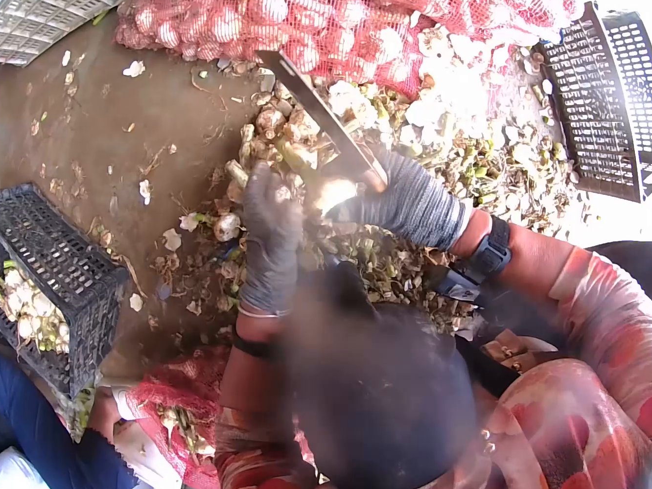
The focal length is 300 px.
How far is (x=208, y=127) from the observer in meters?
0.501

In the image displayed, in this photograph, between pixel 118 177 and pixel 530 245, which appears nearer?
pixel 530 245

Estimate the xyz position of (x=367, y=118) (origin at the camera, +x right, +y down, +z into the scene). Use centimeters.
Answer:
(6.4, -20.2, 44.9)

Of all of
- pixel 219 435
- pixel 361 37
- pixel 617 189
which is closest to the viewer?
pixel 219 435

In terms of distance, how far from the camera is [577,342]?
0.711ft

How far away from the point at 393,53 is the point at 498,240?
300mm

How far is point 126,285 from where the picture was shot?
581 millimetres

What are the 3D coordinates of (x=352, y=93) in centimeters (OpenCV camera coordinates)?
(3.8, -23.9, 43.4)

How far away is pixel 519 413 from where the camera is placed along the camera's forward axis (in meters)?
0.156

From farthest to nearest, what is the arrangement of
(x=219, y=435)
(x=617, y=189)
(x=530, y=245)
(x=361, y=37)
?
(x=617, y=189), (x=361, y=37), (x=219, y=435), (x=530, y=245)

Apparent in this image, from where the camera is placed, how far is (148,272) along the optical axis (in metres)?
0.572

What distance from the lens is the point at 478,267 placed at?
268 millimetres

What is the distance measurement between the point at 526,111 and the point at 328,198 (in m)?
0.559

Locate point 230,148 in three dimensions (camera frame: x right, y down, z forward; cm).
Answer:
(-17.7, -17.3, 51.1)

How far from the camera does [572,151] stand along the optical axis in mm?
524

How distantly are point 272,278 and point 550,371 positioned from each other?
26.5cm

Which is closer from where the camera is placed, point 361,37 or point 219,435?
point 219,435

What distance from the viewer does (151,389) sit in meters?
0.507

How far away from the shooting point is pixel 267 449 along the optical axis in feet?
0.922

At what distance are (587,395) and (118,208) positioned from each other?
0.771m

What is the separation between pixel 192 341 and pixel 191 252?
0.713ft

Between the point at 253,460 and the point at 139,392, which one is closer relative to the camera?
the point at 253,460

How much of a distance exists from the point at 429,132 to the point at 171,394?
0.715m
